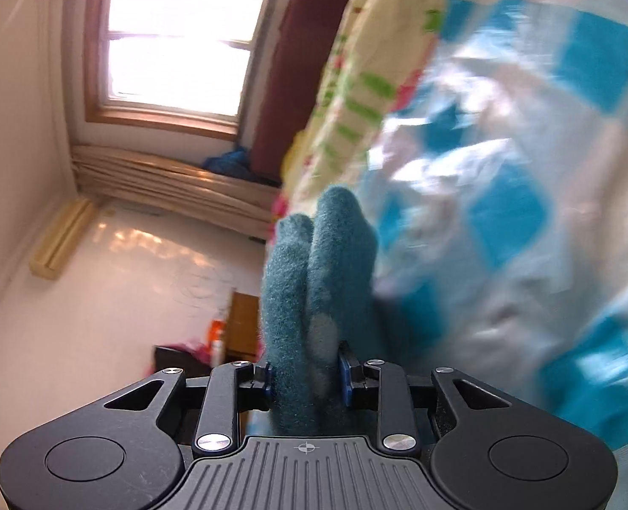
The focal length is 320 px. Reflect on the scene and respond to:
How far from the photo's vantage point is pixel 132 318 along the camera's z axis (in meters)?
1.84

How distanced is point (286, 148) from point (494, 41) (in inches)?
80.02

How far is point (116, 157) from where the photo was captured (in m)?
2.13

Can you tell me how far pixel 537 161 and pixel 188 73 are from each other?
249.9 centimetres

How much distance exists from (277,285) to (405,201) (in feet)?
0.62

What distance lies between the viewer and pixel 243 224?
2.40 metres

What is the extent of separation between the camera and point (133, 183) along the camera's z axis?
7.441 feet

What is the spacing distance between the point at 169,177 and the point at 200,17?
1253 mm

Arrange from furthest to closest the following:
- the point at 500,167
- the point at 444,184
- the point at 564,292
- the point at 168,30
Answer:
1. the point at 168,30
2. the point at 444,184
3. the point at 500,167
4. the point at 564,292

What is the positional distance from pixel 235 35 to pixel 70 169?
1782 millimetres

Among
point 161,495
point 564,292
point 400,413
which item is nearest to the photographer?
point 161,495

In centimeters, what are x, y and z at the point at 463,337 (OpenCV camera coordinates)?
(8.9, 4.8, 16.7)

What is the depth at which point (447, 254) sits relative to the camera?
0.20m

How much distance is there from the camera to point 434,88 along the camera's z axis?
26.2 centimetres

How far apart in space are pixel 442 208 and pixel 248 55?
82.46 inches

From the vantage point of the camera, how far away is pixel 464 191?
19.8 cm

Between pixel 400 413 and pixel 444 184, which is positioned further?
pixel 444 184

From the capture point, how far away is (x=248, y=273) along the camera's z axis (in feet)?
7.78

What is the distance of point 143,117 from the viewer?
6.822 ft

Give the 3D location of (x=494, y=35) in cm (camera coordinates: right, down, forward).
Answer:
(13.6, -16.8, 16.7)

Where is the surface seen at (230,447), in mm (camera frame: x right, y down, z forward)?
(-17, 38, 54)

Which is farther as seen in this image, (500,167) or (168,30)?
(168,30)

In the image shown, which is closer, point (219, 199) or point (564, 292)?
point (564, 292)
